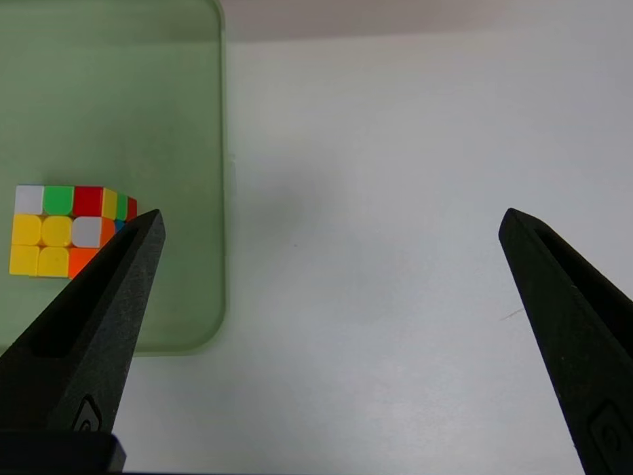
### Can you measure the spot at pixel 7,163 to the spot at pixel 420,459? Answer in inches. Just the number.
14.3

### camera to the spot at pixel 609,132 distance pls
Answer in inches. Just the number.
12.9

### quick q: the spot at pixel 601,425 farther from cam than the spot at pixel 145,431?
no

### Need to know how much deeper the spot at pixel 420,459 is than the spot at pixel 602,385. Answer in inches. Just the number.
8.9

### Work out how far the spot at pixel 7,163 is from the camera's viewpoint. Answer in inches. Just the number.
12.3

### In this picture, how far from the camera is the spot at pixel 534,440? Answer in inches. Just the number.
12.0

